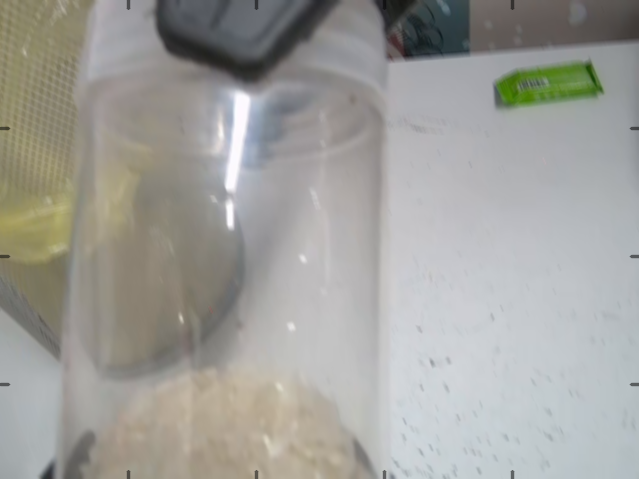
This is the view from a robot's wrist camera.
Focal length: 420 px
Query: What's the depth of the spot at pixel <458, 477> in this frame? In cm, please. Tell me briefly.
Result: Approximately 26.6 centimeters.
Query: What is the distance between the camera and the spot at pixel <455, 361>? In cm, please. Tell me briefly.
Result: Close to 31.3 centimeters.
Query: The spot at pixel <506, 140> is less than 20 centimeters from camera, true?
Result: no
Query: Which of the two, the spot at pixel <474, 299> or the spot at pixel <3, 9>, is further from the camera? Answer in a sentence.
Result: The more distant is the spot at pixel <474, 299>.
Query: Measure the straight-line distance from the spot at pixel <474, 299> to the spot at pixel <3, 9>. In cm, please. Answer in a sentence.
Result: It comes to 33.5 centimeters.
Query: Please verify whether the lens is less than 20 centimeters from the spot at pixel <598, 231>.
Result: no
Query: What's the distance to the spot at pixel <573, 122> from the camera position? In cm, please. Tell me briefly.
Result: Looks like 46.2 centimeters.
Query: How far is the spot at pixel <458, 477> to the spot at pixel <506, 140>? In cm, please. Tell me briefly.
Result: About 30.7 centimeters apart.
